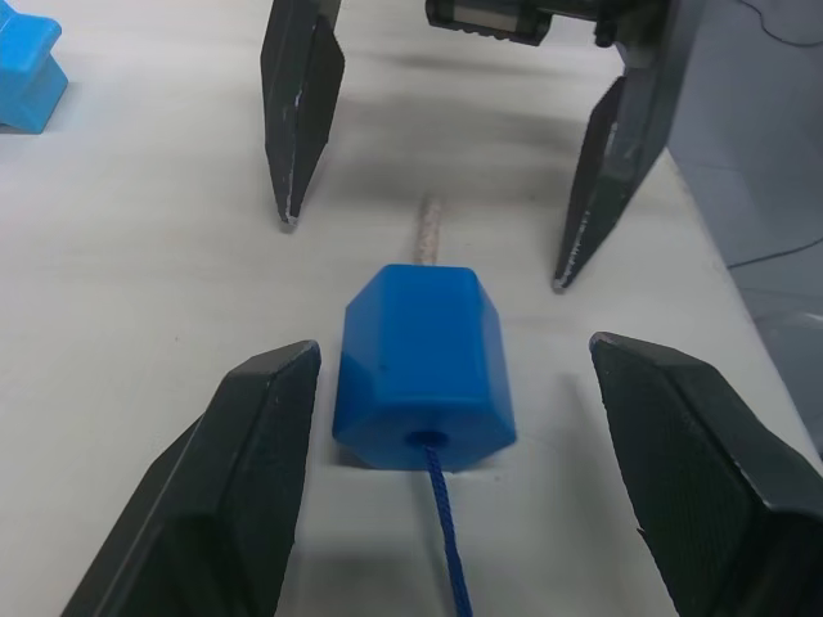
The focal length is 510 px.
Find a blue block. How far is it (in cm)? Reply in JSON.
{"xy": [425, 378], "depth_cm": 8.4}
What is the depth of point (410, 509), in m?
0.098
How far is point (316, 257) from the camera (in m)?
0.130
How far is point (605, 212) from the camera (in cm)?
11.9
